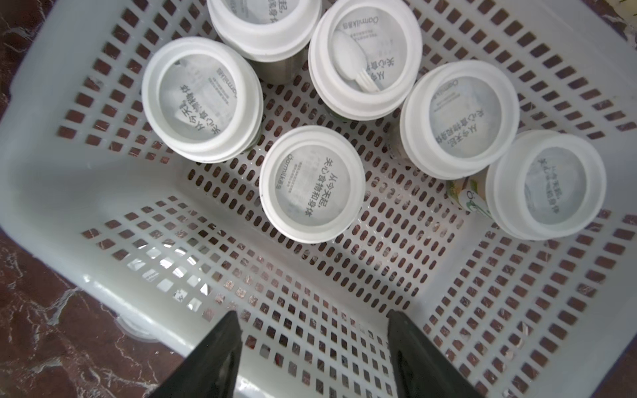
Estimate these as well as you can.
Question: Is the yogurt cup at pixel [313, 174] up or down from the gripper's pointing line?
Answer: Up

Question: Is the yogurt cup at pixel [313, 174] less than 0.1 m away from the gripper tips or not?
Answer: Yep

